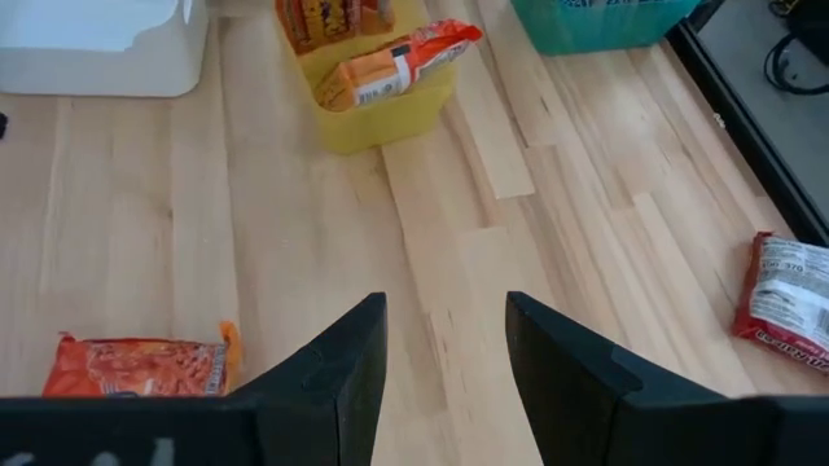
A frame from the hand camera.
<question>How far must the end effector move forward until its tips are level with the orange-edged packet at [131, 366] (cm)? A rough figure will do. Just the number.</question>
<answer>11</answer>
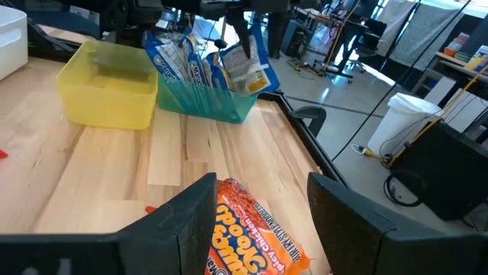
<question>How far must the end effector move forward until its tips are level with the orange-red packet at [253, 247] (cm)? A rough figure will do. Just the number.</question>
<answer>9</answer>
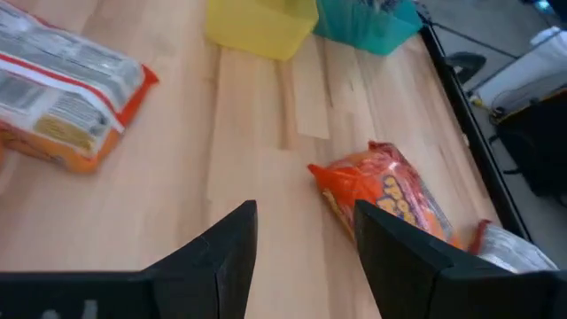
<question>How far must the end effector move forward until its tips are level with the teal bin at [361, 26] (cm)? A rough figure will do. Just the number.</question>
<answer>36</answer>
